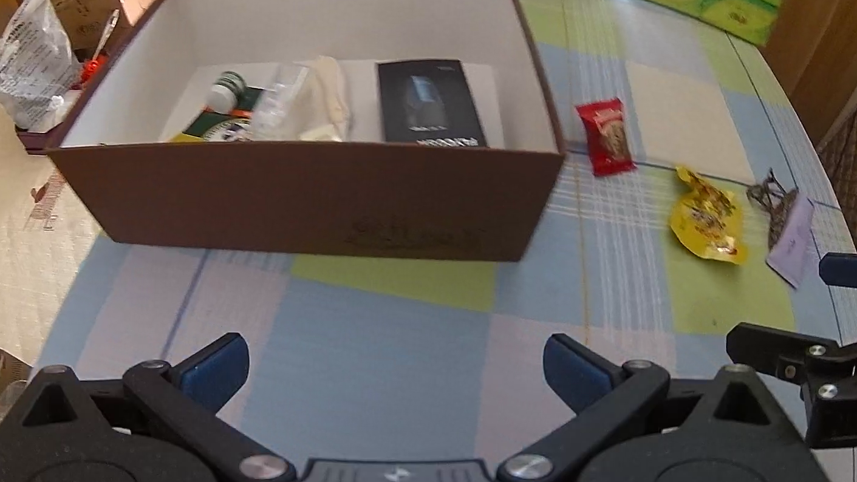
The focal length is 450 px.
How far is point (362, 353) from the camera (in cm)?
28.6
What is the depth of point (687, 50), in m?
0.499
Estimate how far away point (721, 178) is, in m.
0.372
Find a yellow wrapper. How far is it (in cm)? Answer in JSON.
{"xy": [707, 220], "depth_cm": 32.8}
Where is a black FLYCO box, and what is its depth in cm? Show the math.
Location: (427, 102)
Edges: (381, 108), (473, 101)
Size in the image = sqrt((473 - 381)**2 + (108 - 101)**2) = 92 px
True size ~ 7.6 cm
Depth = focal length * true size / size in the image = 450 * 7.6 / 92 = 37.2 cm
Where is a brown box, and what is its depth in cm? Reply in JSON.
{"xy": [373, 198], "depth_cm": 26.8}
